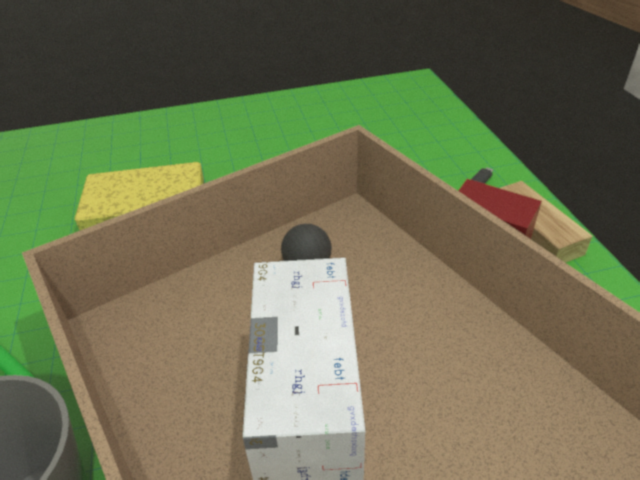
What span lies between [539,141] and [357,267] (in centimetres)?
204.3

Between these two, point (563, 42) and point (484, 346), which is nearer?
point (484, 346)

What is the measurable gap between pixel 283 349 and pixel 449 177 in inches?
12.82

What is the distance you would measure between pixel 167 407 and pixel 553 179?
1.983 m

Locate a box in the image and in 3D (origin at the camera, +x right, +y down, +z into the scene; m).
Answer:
[303, 375], at (-0.009, 0.075, 0.301)

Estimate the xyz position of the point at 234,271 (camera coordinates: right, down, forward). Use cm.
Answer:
(-7.4, 2.7, 47.2)

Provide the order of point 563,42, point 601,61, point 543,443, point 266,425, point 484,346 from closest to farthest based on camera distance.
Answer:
point 266,425, point 543,443, point 484,346, point 601,61, point 563,42

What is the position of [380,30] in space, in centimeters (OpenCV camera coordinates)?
(35.9, -124.4, 324.4)

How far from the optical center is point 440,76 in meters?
2.753

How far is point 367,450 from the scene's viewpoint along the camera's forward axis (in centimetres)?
34.6

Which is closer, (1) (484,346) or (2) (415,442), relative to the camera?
(2) (415,442)

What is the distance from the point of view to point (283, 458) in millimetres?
290

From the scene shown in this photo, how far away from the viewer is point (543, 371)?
0.385 metres

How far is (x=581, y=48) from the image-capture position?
2947 millimetres

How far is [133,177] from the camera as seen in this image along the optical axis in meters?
0.545

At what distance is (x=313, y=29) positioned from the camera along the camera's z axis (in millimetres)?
3295

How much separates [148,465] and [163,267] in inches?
6.69

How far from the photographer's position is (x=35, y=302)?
1.499 ft
